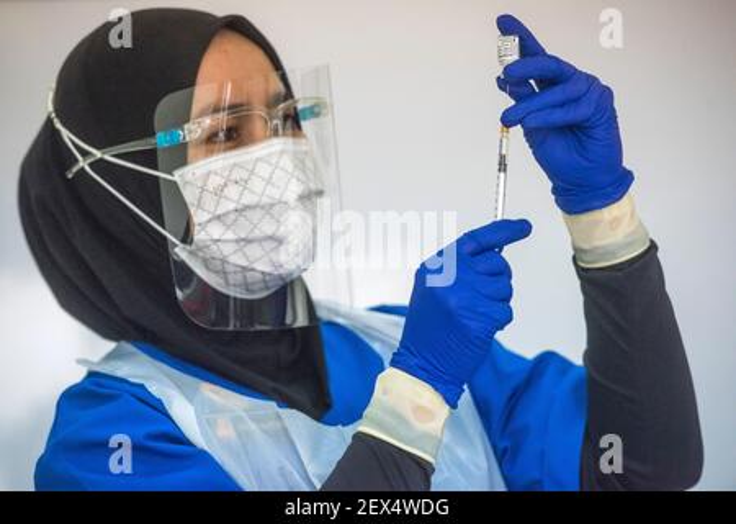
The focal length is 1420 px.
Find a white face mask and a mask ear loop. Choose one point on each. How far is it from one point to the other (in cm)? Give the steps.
White face mask: at (252, 216), depth ≈ 96.0 cm
Mask ear loop: at (113, 161), depth ≈ 97.3 cm
Difference in the image plane ≈ 10.4 cm
Depth difference = 97.3 - 96.0 = 1.3 cm
Distance = √(difference in the image plane² + depth difference²) = √(10.4² + 1.3²) = 10.5 cm
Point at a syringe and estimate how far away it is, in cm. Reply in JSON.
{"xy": [502, 172], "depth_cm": 91.8}
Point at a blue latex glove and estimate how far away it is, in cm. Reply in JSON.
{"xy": [565, 125], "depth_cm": 88.8}
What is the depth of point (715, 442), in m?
1.00
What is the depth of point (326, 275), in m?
1.01
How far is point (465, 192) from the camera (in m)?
1.00
